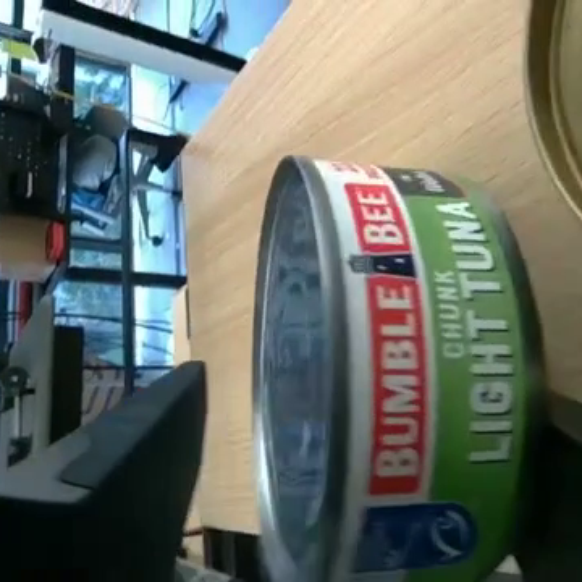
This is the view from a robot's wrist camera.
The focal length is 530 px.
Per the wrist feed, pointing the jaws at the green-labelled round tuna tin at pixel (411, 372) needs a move up.
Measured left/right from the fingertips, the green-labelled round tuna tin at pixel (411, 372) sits 0.6 cm right.
